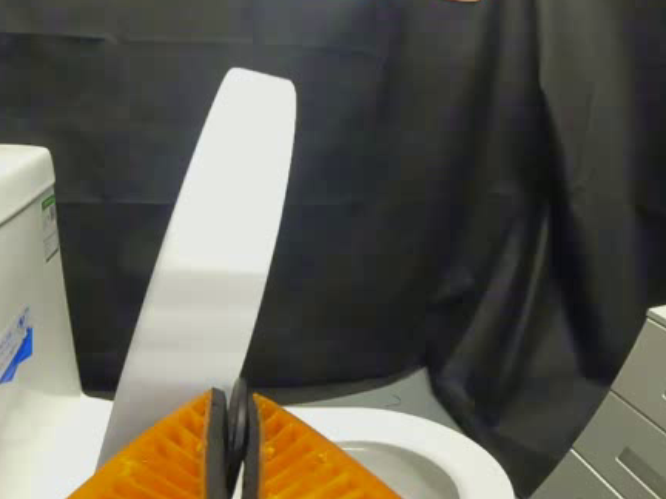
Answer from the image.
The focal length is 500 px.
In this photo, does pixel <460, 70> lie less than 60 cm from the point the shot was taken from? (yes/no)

no

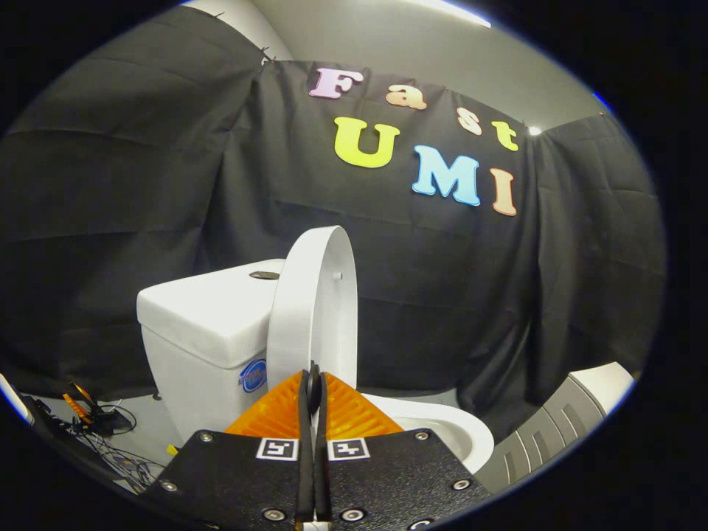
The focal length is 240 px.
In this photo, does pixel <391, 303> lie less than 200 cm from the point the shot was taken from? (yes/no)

yes

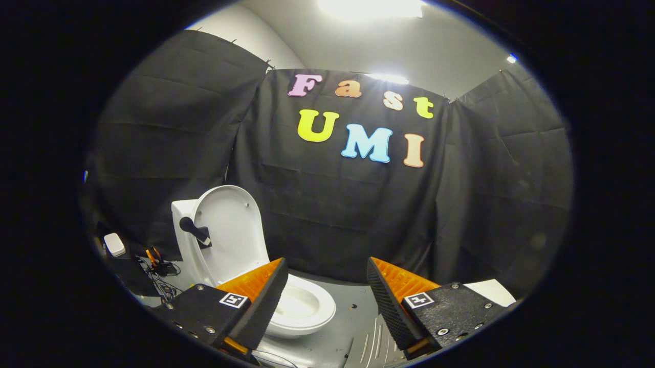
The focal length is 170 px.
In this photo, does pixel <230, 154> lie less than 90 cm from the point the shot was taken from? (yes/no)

no

